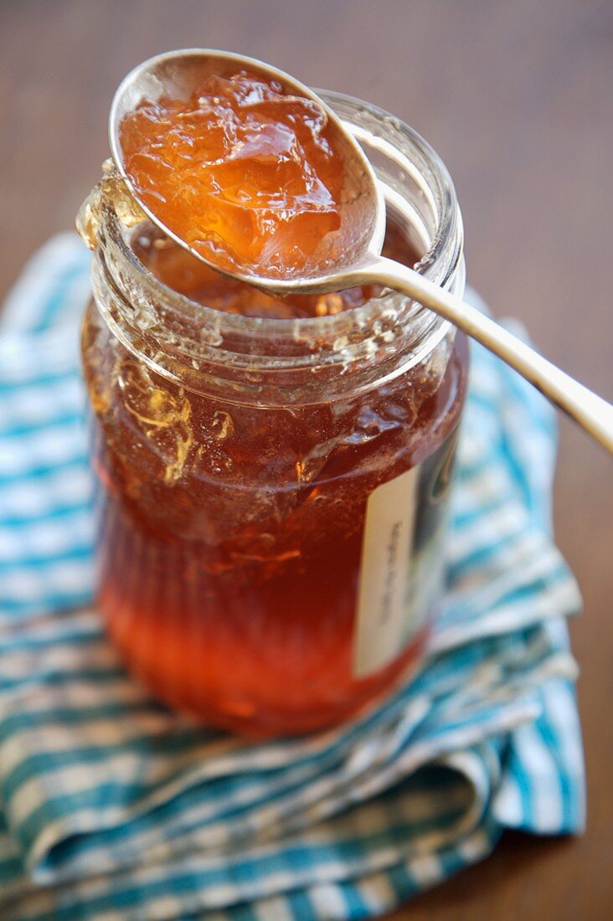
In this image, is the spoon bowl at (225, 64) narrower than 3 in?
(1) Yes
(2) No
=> (1) Yes
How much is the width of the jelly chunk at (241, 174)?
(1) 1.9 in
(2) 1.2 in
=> (2) 1.2 in
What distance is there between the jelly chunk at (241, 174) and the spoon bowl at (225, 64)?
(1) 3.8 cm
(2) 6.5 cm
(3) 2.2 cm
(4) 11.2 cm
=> (3) 2.2 cm
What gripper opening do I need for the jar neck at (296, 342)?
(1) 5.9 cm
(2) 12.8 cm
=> (1) 5.9 cm
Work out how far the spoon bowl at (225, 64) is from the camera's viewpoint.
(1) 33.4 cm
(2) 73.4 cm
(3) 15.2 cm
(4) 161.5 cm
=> (1) 33.4 cm
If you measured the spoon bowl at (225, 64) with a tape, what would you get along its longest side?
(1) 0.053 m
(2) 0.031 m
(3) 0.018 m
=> (1) 0.053 m
